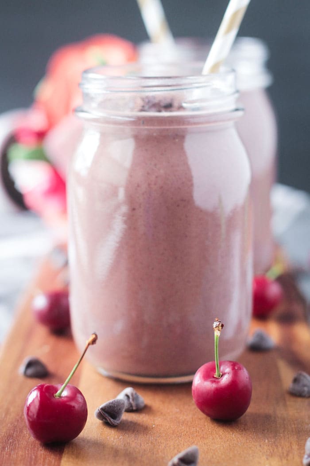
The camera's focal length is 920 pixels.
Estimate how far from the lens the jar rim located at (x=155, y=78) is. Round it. 37 cm
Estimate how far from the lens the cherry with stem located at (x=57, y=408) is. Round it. 34 cm
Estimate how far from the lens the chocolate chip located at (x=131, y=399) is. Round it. 37 cm
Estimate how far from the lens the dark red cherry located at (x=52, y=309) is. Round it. 44 cm
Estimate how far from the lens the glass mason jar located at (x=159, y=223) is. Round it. 37 cm
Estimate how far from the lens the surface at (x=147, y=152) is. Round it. 37 cm
